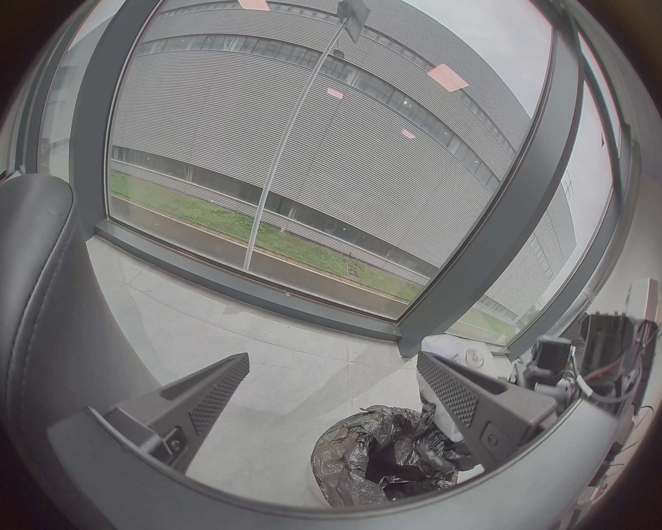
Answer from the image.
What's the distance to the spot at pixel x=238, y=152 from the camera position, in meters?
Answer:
It's roughly 0.410 meters from the lens.
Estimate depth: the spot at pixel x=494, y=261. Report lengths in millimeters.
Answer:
About 447 millimeters.
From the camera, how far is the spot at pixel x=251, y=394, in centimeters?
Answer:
Depth: 36.5 centimeters.
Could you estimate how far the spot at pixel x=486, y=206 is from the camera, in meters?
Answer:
0.503 meters, roughly.
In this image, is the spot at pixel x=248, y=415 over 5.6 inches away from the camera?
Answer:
Yep
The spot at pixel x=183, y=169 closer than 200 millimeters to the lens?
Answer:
Nope
